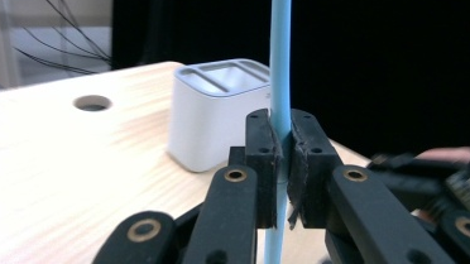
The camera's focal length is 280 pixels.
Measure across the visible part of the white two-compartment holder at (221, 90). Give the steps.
Physical size ≈ 13.9 cm
Edges: (214, 165), (225, 61)
Size in the image = √((225 - 214)² + (165 - 61)²) = 105 px
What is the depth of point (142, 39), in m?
1.419
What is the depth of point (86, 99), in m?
0.409
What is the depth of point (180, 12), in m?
1.300
